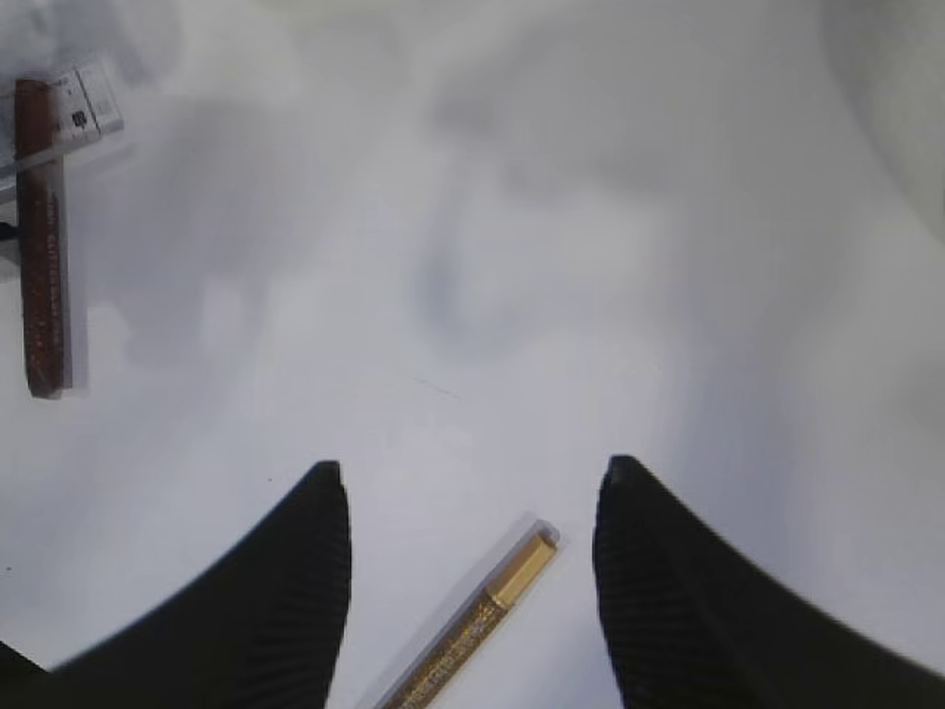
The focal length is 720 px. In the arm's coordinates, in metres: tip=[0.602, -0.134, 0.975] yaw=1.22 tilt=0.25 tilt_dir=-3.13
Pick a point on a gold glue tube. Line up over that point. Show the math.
Gold glue tube: at (474, 627)
Going straight down, the gripper lands at: (499, 303)
Offset right in the picture ≈ -0.008 m
Offset up in the picture ≈ -0.133 m
Picture right, in the arm's axes = (cos(yaw), sin(yaw)) = (cos(1.22), sin(1.22)) = (0.344, 0.939)
Picture up, in the arm's axes = (-sin(yaw), cos(yaw)) = (-0.939, 0.344)
Move = offset right * picture right + offset up * picture up = -0.008 * (0.344, 0.939) + (-0.133) * (-0.939, 0.344) = (0.122, -0.053) m
Target = tip + move = (0.602, -0.134) + (0.122, -0.053) = (0.724, -0.187) m
Distance to move = sqrt(0.122^2 + (-0.053)^2) = 0.133 m
Lined up already (within 0.02 m)? 0.133 >= 0.02, so no
